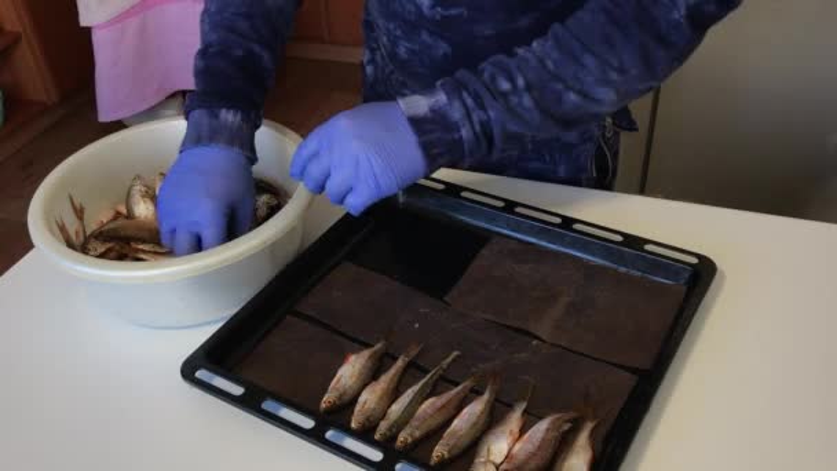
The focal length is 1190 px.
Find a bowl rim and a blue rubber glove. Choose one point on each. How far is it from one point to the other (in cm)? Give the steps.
Bowl rim: pixel (161, 266), depth: about 119.9 cm
Blue rubber glove: pixel (361, 156), depth: about 125.1 cm
Gap across the image: about 22.9 cm
Depth gap = 125.1 - 119.9 = 5.2 cm
Total distance = sqrt(gap across the image^2 + depth gap^2) = sqrt(22.9^2 + 5.2^2) = 23.5 cm
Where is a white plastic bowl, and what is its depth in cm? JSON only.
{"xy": [176, 276], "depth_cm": 120.5}
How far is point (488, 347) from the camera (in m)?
1.212
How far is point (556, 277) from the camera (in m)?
1.286
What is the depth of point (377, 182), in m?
1.263
